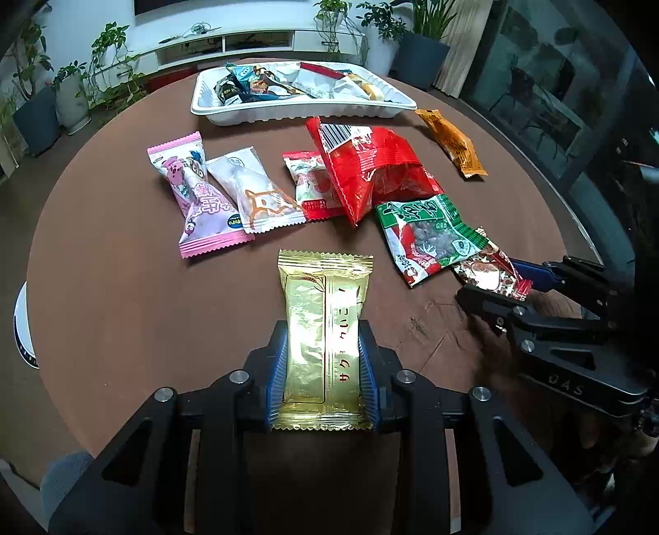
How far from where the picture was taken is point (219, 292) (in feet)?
0.475

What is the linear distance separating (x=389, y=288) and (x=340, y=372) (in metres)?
0.076

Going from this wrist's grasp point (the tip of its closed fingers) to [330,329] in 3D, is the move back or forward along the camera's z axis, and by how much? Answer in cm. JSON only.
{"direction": "back", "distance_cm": 2.5}

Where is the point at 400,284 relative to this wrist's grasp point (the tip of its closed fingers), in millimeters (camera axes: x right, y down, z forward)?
(51, -20, 30)

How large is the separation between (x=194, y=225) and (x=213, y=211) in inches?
0.60

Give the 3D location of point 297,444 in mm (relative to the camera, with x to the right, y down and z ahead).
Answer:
(-12, 93, 106)

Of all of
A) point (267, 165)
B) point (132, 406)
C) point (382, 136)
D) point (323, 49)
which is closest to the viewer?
point (132, 406)

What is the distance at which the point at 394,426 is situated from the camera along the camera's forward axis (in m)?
0.062

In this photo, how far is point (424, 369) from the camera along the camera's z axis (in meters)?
0.133

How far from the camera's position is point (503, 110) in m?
1.760

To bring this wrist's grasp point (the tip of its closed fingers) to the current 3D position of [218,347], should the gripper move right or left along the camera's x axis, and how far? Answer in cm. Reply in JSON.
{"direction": "left", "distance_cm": 5.7}

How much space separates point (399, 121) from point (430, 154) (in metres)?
0.075

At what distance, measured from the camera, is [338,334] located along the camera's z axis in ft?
0.344

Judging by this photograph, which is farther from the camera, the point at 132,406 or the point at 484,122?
the point at 484,122

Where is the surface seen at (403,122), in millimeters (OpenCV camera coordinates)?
(111, -191, 298)

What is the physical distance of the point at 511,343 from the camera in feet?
0.346

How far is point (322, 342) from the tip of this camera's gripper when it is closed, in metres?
0.028

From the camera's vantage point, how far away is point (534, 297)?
0.558 feet

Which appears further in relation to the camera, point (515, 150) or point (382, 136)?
point (515, 150)

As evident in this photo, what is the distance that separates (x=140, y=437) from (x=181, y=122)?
334 millimetres

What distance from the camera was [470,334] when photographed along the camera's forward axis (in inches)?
5.79

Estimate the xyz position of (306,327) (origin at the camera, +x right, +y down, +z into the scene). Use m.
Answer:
(-0.007, 0.027, 0.106)

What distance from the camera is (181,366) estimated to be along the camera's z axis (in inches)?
4.67

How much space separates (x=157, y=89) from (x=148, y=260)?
6.681 feet

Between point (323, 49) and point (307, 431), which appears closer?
point (307, 431)

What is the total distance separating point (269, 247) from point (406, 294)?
94 millimetres

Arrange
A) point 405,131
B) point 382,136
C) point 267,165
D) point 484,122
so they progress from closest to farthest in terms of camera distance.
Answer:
point 382,136 → point 267,165 → point 405,131 → point 484,122
